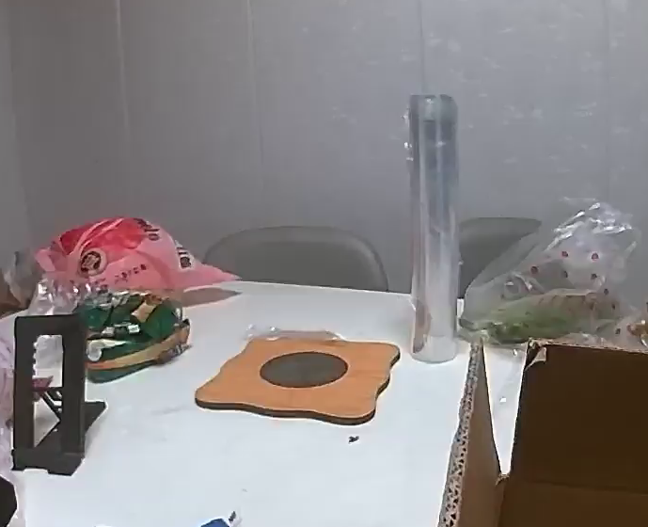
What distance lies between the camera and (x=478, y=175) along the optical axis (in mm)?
1244

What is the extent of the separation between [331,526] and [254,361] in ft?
0.988

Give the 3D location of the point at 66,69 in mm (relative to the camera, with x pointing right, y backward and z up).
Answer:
(-748, -1552, 613)

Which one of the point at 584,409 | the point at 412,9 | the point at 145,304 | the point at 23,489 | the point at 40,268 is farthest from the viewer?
the point at 412,9

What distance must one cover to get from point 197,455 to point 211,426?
0.170 feet

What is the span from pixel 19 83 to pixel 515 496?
187.5 cm

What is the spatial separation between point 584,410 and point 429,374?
0.411 metres

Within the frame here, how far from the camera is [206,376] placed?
651 millimetres

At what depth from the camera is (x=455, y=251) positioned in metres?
0.645

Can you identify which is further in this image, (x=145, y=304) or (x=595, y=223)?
(x=145, y=304)

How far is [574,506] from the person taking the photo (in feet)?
0.800

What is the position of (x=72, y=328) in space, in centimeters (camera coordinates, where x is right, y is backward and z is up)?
(-23.3, -50.2, -5.5)

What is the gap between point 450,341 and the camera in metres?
0.664

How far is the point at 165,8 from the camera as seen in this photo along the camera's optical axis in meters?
1.399

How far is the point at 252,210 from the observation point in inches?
57.67

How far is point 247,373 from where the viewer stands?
24.94 inches

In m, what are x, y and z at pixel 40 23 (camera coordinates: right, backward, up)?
(-0.844, -1.539, 0.787)

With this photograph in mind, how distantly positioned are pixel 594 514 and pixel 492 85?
109.9 cm

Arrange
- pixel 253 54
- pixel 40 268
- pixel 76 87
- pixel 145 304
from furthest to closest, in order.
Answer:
pixel 76 87 → pixel 253 54 → pixel 40 268 → pixel 145 304

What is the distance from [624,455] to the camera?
0.228 meters

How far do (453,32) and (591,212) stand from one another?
0.721m

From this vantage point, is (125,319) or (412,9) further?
(412,9)

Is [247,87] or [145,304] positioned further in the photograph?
[247,87]
